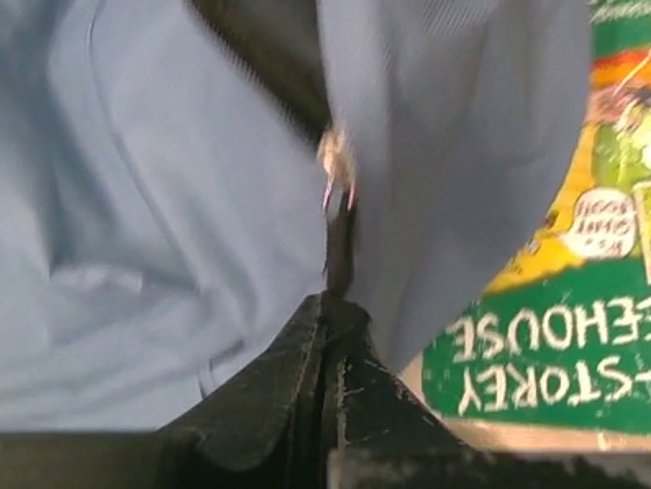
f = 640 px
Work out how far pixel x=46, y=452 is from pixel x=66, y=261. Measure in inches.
about 9.6 inches
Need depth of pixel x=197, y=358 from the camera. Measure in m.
about 0.257 metres
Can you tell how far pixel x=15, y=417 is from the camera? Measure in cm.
about 29.6 centimetres
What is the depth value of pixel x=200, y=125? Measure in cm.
about 24.9 centimetres
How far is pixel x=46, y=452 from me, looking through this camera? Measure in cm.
about 3.6 centimetres
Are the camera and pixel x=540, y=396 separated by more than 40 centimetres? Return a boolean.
false
